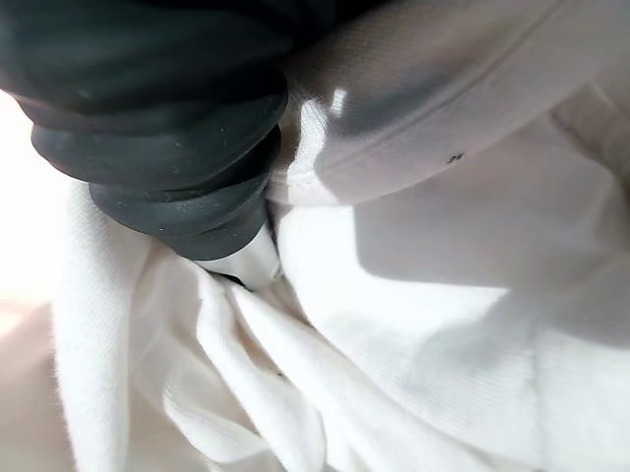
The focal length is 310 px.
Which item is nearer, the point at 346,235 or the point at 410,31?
the point at 410,31

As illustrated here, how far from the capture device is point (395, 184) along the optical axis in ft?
0.217

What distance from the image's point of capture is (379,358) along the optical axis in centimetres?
7.5

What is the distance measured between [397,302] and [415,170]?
3.2 centimetres

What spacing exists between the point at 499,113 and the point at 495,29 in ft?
0.049

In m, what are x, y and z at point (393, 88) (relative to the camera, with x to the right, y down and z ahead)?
(0.018, -0.031, 0.059)

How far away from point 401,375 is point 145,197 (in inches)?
2.65

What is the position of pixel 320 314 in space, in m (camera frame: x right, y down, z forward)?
(0.005, 0.017, 0.083)

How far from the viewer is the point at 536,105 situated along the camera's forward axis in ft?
0.208

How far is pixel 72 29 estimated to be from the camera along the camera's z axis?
41 mm

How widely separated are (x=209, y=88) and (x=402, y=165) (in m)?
0.039

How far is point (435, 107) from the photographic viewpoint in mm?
61

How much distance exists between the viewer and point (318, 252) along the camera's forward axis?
3.21 inches

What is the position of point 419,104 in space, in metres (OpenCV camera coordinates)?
(0.023, -0.028, 0.060)

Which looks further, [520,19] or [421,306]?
[421,306]

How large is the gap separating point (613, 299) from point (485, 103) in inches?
1.98

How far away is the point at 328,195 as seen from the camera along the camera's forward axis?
2.77 inches

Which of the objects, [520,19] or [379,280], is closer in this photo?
[520,19]

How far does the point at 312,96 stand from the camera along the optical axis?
0.063 m

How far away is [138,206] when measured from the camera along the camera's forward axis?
0.061m

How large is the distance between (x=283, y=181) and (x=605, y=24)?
6.6 centimetres
